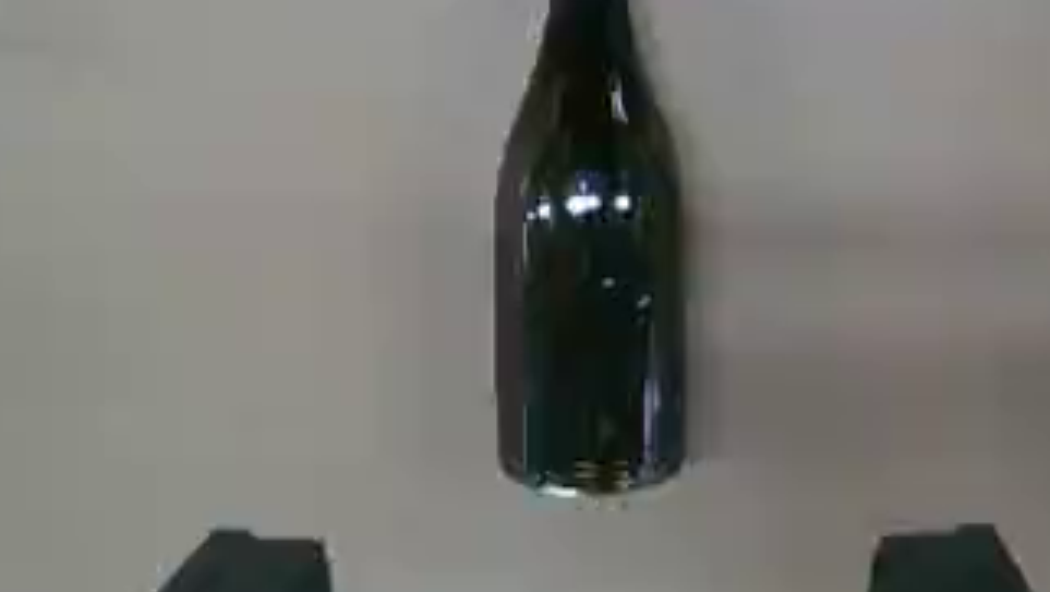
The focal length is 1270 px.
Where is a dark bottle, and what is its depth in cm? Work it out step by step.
Location: (590, 273)
Edges: (505, 153), (672, 153)
Apparent size = 672 − 505 = 167 px
Actual size ≈ 7.3 cm
Distance from the camera = focal length × actual size / apparent size = 1270 × 7.3 / 167 = 55.5 cm
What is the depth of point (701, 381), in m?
0.62
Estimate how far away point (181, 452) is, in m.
0.63
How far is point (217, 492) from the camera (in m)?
0.64
